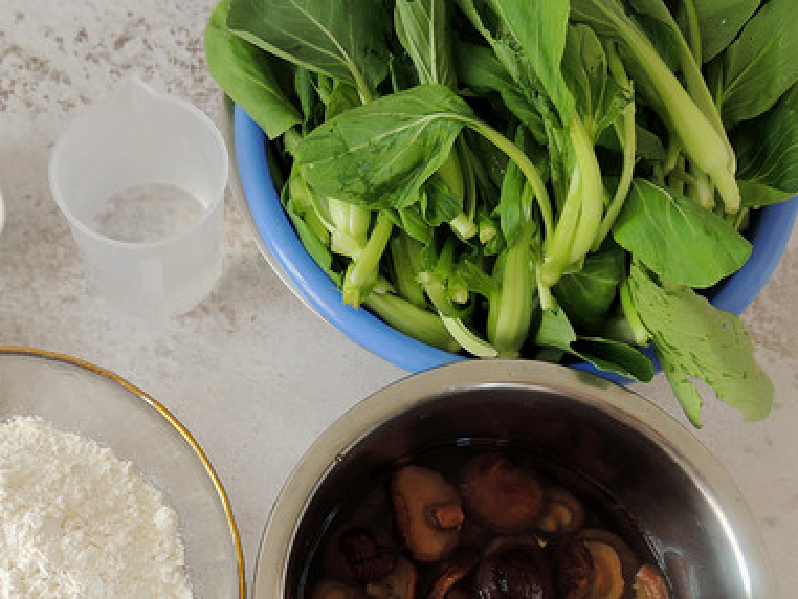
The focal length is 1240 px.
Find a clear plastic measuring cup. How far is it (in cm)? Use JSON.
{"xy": [143, 197], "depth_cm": 58.6}
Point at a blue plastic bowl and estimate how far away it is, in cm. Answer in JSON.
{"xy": [384, 334], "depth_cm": 47.9}
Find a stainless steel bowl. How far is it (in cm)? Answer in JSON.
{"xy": [671, 528], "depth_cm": 48.6}
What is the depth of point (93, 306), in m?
0.572
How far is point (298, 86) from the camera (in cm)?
48.7
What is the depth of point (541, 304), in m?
0.463
